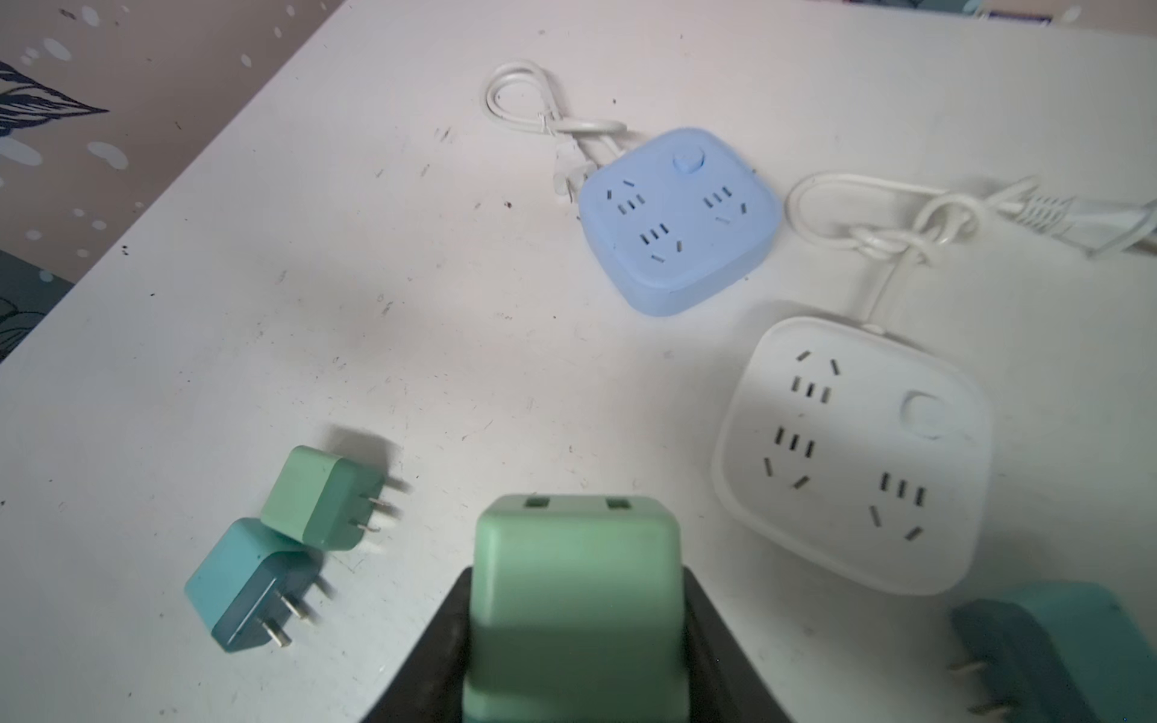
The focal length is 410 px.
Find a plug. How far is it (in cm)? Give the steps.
Pixel: (247, 585)
Edges: (207, 555), (288, 616)
Apparent size = √((288 - 207)² + (616 - 555)²) = 101 px
Physical size ≈ 4.9 cm
Depth = focal length × physical size / apparent size = 410 × 4.9 / 101 = 19.9 cm
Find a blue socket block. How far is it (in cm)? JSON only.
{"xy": [681, 214], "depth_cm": 23.2}
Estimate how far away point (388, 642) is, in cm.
20.1
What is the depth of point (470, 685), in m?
0.073
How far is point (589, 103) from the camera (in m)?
0.322
